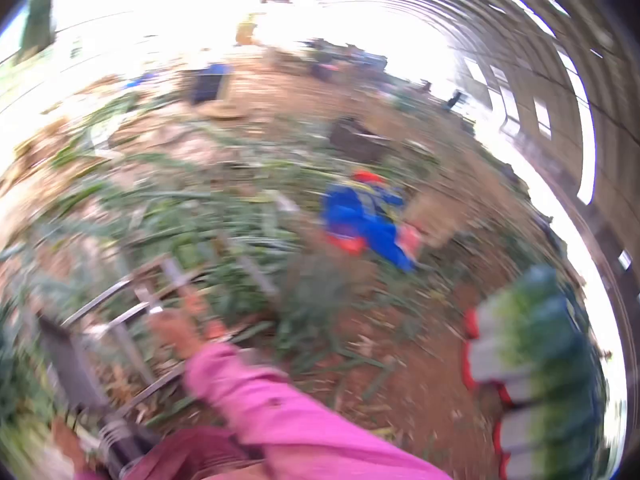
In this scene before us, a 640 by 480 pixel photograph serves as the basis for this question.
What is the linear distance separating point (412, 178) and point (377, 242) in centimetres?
100.4

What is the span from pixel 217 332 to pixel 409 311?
92.6 centimetres

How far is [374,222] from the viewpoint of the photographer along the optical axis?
139.5cm

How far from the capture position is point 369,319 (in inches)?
41.24

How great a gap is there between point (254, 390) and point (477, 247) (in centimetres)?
226.9

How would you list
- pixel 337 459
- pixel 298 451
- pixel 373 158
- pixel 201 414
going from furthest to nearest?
pixel 373 158, pixel 201 414, pixel 298 451, pixel 337 459

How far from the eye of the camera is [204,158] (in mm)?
1310

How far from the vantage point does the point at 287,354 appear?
0.858m

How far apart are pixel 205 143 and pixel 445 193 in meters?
2.019

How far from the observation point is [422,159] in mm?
2534

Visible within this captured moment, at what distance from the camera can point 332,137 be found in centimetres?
200.0

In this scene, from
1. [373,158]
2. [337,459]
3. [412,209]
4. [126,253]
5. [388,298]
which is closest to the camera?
[337,459]

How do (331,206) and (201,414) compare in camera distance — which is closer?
(201,414)

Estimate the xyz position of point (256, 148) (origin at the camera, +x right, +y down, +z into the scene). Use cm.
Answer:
(-42.5, -62.6, 155.4)

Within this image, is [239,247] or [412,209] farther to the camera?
[412,209]

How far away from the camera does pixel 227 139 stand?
1.458m

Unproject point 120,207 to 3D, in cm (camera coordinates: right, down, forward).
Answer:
(-95.7, -16.6, 89.0)

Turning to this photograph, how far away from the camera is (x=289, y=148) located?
1693mm

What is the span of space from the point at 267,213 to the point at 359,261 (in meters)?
0.512

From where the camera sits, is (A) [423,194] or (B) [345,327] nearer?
(B) [345,327]

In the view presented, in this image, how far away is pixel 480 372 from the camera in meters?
0.997

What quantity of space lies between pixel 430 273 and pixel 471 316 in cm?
39.0

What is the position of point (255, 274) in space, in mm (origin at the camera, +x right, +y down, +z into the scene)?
(-215, 117, 805)
